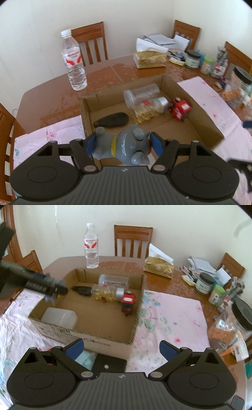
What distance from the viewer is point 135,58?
47.6cm

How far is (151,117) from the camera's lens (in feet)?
0.904

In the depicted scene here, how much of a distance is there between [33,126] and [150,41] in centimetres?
120.2

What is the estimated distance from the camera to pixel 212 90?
36.9 cm

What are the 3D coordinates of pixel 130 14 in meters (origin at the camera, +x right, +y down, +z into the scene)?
(0.063, -0.937, 0.927)

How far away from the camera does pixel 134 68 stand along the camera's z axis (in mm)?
487

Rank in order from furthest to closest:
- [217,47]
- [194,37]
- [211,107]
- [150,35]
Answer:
[150,35], [194,37], [217,47], [211,107]

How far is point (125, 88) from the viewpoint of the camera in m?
0.304

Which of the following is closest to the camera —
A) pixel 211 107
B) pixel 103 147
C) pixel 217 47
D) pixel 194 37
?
pixel 103 147

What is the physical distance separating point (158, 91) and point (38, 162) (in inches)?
11.57

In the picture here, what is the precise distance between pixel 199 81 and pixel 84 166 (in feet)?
1.631

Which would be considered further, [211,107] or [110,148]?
[211,107]

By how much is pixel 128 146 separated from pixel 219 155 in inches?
10.79

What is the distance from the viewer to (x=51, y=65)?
948 millimetres

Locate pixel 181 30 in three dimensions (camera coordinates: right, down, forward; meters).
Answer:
(0.666, -0.890, 1.048)

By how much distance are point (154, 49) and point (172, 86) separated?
0.681 feet

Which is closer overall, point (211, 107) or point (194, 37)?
point (211, 107)

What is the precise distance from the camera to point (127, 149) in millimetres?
115

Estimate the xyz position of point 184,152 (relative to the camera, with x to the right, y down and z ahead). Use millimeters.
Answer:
(52, 40, 86)

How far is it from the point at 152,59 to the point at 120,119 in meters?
0.305

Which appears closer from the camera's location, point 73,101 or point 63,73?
point 73,101

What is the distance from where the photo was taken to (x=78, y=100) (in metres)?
0.371

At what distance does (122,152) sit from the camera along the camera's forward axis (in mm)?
117
